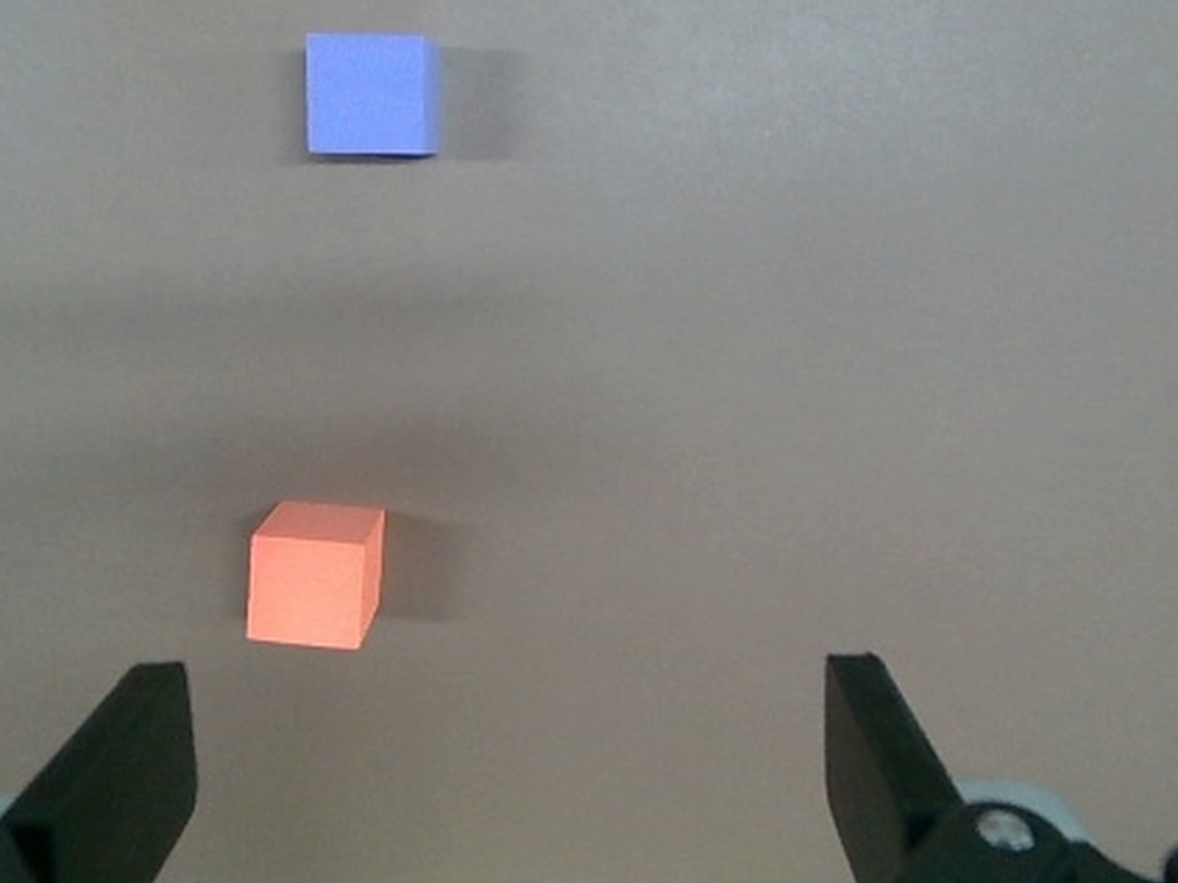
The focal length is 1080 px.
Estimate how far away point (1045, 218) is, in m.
0.60
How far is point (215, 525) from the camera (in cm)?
63.2
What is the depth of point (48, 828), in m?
0.11
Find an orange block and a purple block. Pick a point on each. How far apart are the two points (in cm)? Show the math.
Orange block: pixel (316, 575), depth ≈ 57.4 cm
Purple block: pixel (371, 96), depth ≈ 53.8 cm
Offset across the image ≈ 25.2 cm
Depth offset = 57.4 - 53.8 = 3.6 cm
Distance = √(offset across the image² + depth offset²) = √(25.2² + 3.6²) = 25.5 cm
